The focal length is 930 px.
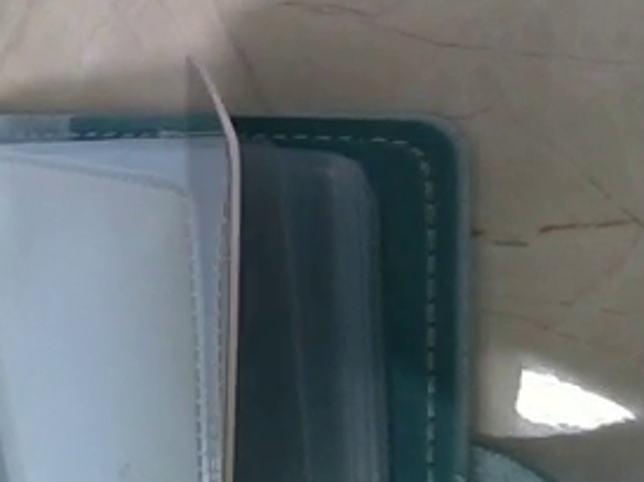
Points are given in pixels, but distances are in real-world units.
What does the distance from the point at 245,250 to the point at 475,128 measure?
34 mm

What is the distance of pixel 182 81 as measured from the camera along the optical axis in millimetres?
124

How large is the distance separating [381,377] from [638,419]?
30 millimetres

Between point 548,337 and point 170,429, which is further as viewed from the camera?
point 170,429

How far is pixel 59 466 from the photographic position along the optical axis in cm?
15.0

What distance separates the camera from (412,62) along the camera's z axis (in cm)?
10.9

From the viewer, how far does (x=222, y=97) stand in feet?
0.399

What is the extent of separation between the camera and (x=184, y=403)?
132 mm

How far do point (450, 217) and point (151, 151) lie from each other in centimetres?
4.3

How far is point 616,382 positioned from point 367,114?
0.042 m

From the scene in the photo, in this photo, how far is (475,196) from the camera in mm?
111

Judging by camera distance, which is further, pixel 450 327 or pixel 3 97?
pixel 3 97

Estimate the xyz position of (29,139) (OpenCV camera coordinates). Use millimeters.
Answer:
(-45, -16, 138)

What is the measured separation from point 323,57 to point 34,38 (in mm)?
48

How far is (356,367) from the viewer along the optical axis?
0.399 feet

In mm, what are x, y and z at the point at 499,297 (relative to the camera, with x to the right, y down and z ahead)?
(21, 7, 113)

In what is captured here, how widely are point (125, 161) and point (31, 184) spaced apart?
0.062ft

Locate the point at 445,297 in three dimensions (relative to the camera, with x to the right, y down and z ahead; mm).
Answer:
(15, 7, 115)

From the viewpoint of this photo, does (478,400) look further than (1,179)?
No

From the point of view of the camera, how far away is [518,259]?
11.1 centimetres

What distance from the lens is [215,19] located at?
0.389 ft
